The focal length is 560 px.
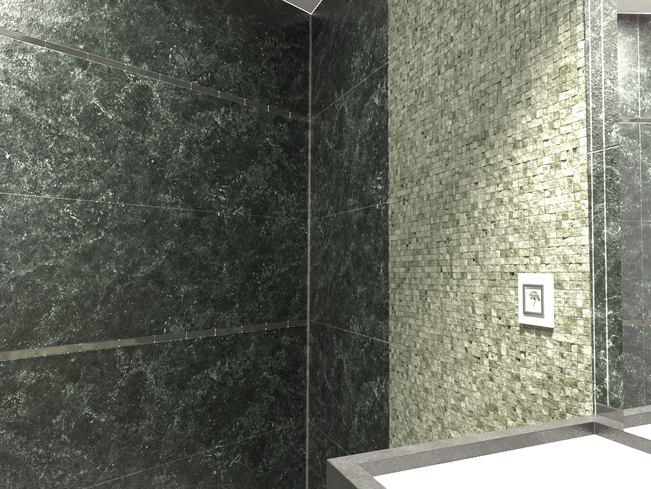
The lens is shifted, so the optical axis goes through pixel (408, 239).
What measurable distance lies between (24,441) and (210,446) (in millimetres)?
785

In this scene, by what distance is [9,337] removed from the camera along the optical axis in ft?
6.33

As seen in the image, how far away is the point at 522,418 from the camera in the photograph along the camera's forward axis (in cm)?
143

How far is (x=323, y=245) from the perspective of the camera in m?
2.88

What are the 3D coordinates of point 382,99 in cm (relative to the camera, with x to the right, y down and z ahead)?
(-11, -57, 226)

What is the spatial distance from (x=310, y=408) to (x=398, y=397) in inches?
43.9

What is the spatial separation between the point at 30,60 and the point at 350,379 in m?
1.76

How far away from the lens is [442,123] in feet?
6.00

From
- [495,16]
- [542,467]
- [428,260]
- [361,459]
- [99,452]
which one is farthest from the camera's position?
[99,452]

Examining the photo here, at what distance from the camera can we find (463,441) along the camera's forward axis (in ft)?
3.38

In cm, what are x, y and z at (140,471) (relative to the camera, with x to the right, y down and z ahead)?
(-111, 95, 229)

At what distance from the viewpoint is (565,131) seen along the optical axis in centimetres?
132

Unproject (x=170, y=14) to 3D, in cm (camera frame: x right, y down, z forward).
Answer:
(-105, -100, 245)

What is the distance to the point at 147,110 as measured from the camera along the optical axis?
2.36 metres

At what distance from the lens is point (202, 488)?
252 centimetres

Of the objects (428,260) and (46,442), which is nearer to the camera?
(428,260)

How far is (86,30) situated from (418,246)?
155cm

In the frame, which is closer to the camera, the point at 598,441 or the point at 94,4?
the point at 598,441

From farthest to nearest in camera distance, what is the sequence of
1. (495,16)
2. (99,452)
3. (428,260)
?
(99,452) > (428,260) > (495,16)

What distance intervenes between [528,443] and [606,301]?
35cm

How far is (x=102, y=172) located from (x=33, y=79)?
0.39 metres

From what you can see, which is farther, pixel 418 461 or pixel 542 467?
pixel 542 467

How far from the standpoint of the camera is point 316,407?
292 centimetres
